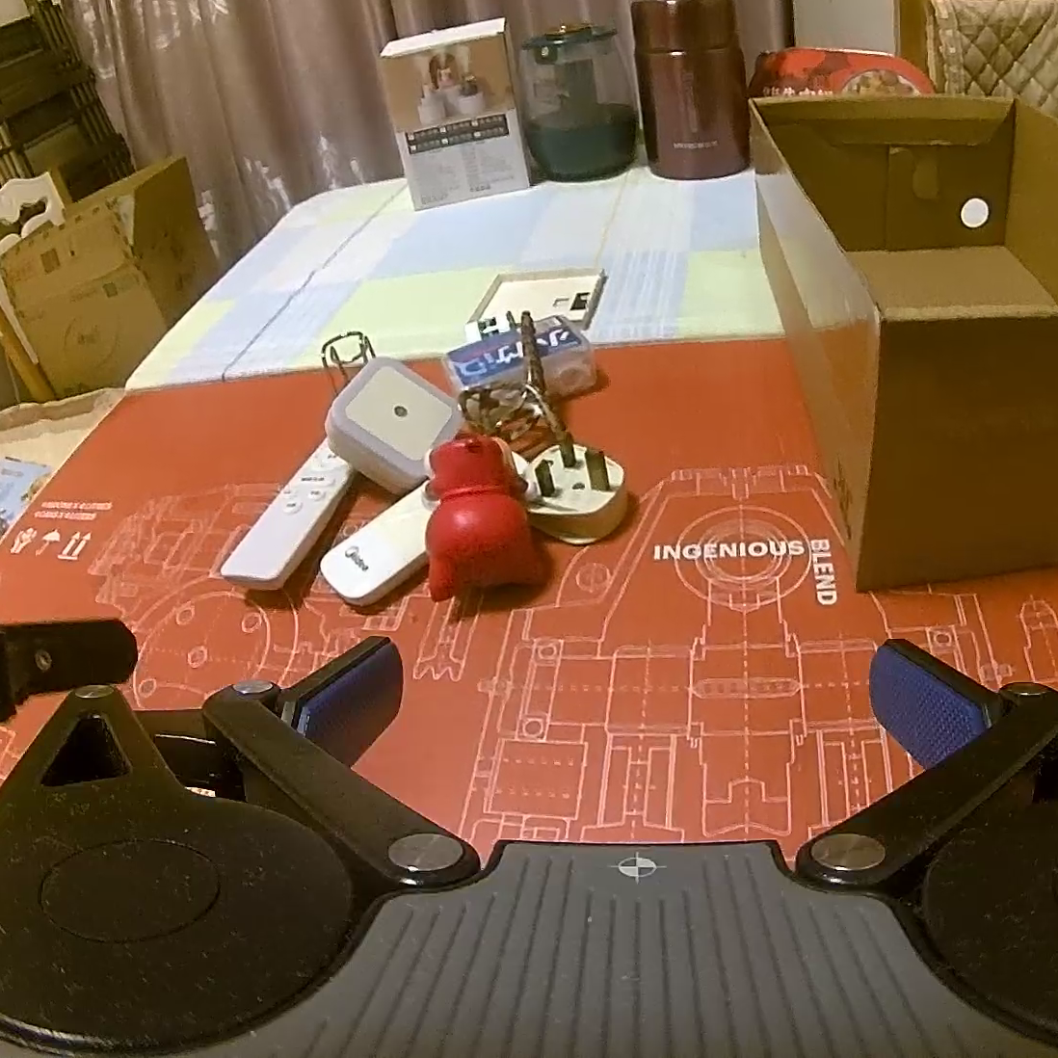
From the viewpoint of someone looking out from the camera, is the cardboard box at pixel 1042,359 on their right or left? Answer: right
Hit the cardboard box at pixel 1042,359 from its right side, as seen in the image: would it move toward the picture's middle? Answer: yes
